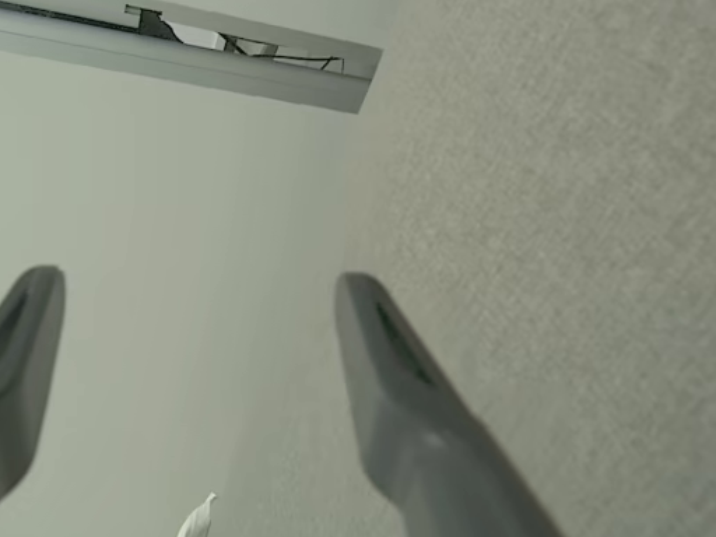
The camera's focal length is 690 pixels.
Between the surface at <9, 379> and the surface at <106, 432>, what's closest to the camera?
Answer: surface at <9, 379>
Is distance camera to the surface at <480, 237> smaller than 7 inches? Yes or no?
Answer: No
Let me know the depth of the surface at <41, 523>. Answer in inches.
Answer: 38.8
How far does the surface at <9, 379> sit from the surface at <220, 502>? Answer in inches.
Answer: 21.6
